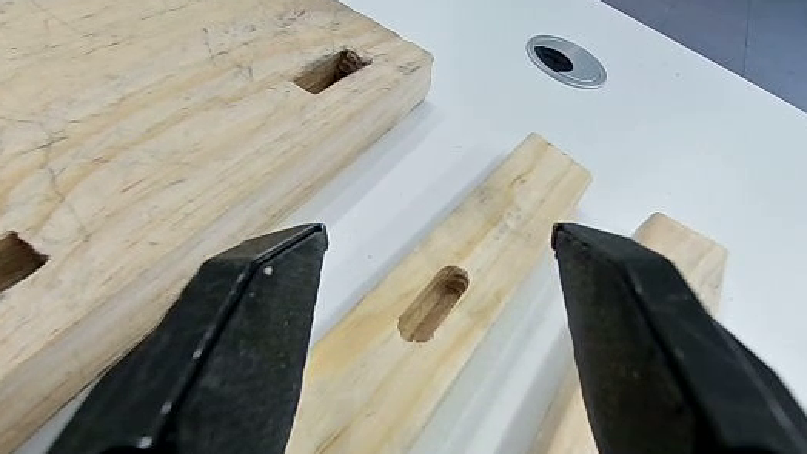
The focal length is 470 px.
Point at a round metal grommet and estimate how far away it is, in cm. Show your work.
Location: (564, 60)
Edges: (527, 42), (604, 81)
Apparent size = √((604 − 527)² + (81 − 42)²) = 86 px
Physical size ≈ 5.8 cm
Depth = focal length × physical size ÷ apparent size = 470 × 5.8 ÷ 86 = 31.7 cm
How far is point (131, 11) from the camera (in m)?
0.182
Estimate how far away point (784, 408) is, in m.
0.054
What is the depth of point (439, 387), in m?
0.127
